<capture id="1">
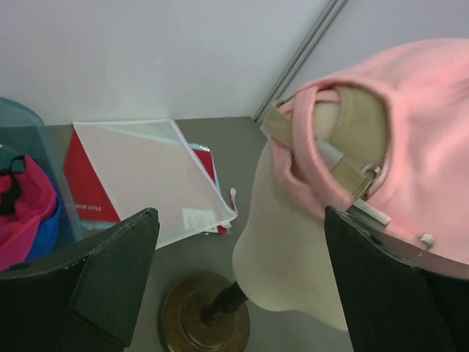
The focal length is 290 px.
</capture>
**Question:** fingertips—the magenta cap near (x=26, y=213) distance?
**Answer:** Close to 39.2 cm.

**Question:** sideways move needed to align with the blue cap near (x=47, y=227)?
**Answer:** Maybe 25.5 cm left.

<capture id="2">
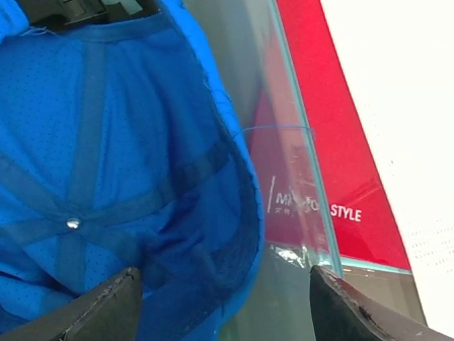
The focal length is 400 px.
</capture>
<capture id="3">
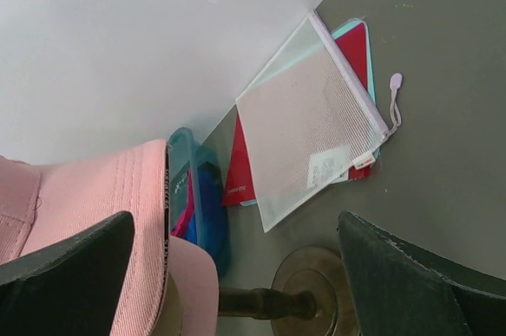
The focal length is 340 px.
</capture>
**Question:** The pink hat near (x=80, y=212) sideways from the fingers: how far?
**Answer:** About 8.0 cm left.

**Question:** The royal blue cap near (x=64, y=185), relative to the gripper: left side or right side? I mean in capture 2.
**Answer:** Easy: left.

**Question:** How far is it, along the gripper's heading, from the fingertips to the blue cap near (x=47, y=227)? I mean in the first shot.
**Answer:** Something like 10.6 cm.

